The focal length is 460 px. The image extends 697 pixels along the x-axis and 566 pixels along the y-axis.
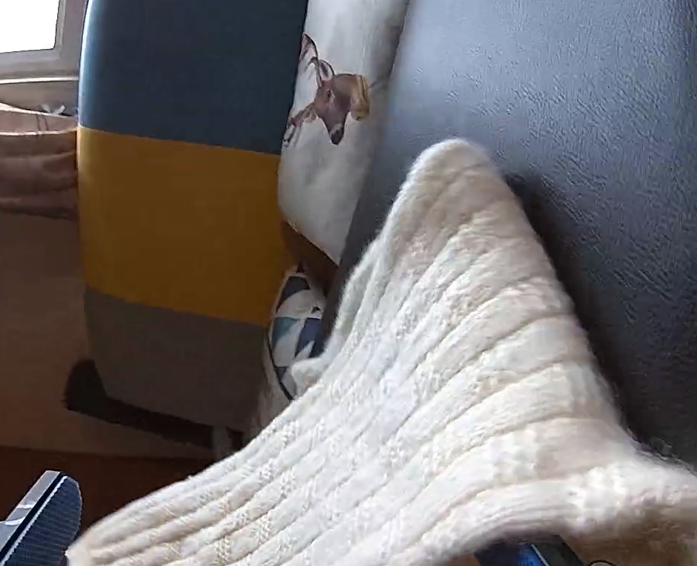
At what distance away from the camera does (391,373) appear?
15.4 centimetres

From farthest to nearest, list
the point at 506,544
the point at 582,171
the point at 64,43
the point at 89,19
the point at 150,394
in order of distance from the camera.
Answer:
the point at 150,394 > the point at 64,43 > the point at 89,19 > the point at 582,171 > the point at 506,544

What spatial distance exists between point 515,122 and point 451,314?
0.274 feet

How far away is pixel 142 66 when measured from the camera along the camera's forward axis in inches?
27.67

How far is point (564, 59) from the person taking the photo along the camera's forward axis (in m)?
0.138

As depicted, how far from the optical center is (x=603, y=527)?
76mm

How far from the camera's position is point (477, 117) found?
0.622ft

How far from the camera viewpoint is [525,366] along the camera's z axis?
11.7 centimetres

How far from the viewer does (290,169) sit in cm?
70.1

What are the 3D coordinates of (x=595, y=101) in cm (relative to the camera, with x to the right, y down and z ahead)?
(8.3, -6.1, 12.7)

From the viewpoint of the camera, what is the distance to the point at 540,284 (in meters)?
0.131

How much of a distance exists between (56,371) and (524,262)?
4.883 ft

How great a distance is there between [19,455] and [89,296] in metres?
0.953

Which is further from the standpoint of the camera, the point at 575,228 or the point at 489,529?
the point at 575,228

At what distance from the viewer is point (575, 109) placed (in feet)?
0.446

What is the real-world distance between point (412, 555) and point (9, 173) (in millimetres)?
1093

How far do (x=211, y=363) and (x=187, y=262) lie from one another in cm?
27.8

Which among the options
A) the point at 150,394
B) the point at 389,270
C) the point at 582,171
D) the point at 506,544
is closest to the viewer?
the point at 506,544

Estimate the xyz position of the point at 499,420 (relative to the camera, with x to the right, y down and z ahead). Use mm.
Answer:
(40, 34, 111)

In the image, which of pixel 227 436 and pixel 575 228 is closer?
pixel 575 228

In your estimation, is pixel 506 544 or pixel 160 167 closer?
pixel 506 544

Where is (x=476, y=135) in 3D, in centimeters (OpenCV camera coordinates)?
(5.8, -6.5, 19.1)

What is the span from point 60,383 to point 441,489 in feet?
4.971
